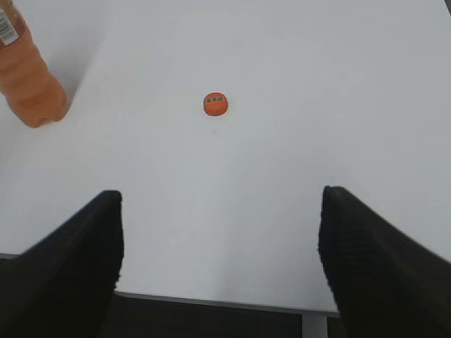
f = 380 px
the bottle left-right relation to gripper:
left
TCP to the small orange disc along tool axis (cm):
33
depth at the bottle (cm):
38
